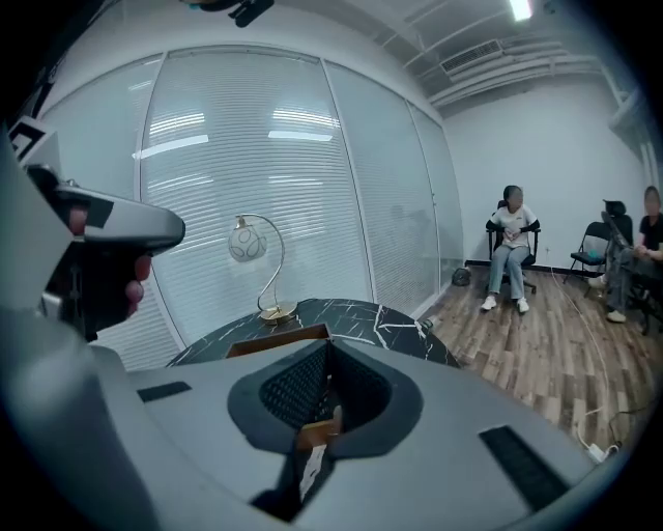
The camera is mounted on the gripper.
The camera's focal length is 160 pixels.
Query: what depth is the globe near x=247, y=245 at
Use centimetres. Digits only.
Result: 44.9
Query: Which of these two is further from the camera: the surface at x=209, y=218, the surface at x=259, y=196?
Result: surface at x=259, y=196
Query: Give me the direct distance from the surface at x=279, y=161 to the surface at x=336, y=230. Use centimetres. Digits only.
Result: 45.4
